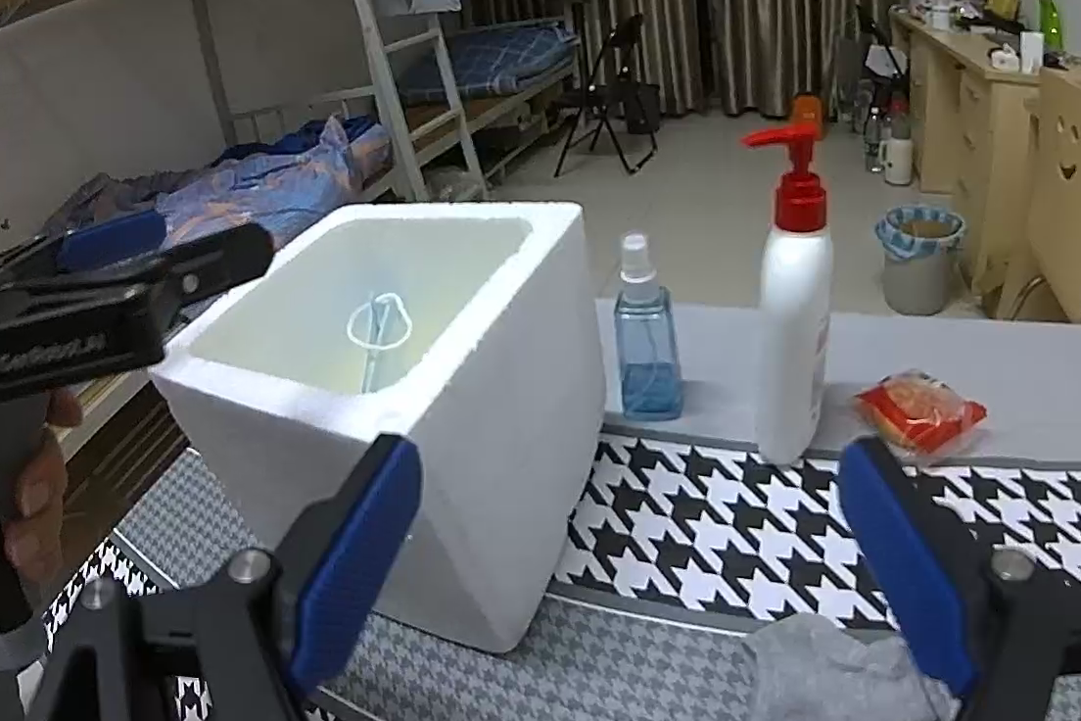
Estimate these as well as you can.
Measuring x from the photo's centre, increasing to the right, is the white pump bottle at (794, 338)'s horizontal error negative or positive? Positive
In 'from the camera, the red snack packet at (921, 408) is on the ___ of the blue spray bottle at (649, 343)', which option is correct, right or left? Right
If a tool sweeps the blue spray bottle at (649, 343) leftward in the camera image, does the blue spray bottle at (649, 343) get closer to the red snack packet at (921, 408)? No
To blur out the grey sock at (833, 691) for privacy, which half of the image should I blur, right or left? Right
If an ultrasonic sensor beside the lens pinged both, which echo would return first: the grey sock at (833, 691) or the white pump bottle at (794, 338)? The grey sock
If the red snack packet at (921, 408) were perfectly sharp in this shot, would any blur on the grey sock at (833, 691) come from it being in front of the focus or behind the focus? In front of the focus
